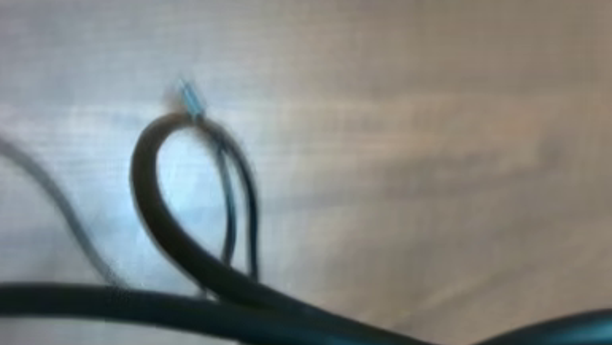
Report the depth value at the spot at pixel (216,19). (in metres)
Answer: Approximately 0.380 m
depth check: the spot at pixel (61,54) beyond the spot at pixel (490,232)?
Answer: No
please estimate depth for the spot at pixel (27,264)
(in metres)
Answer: Approximately 0.309 m
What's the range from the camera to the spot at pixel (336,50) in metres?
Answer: Approximately 0.414 m
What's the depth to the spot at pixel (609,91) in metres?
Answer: Approximately 0.540 m
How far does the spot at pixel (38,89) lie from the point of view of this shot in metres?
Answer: Approximately 0.329 m
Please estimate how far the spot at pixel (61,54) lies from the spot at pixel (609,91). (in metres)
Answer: Approximately 0.527 m
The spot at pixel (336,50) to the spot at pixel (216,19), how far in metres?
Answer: Approximately 0.094 m
